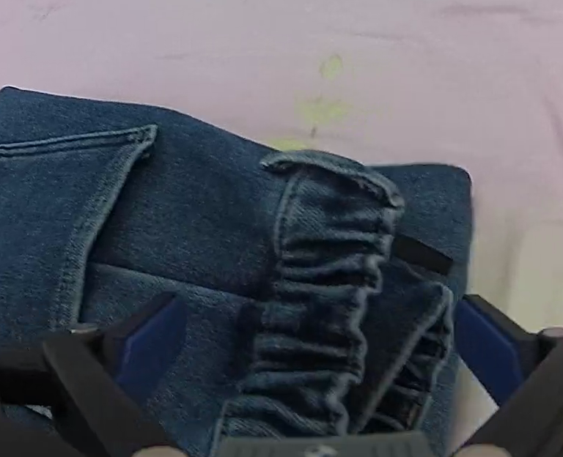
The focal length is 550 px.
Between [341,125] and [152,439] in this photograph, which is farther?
[341,125]

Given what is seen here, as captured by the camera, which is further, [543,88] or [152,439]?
[543,88]

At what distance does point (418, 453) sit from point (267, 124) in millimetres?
234

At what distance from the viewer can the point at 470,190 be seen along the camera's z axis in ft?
0.711

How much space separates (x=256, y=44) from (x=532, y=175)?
0.177m

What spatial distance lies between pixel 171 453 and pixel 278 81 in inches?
9.98

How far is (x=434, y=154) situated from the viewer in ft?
0.797

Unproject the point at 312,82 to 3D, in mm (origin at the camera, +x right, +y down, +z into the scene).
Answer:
(16, -78, 285)

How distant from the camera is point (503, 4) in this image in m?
0.279

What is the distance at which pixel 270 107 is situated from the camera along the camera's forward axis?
283 millimetres

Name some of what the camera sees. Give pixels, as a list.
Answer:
- pants (183, 208)
- pocket (36, 208)
- gathered waistband (330, 289)

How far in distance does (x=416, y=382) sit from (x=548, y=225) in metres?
0.103

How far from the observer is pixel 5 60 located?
38.6 centimetres

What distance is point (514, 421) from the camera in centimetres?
6.6

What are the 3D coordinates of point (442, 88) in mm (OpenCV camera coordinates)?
(81, -70, 261)

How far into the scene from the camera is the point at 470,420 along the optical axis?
0.539ft

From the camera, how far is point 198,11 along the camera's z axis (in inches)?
13.62

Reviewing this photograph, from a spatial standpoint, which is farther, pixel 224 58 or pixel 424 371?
pixel 224 58
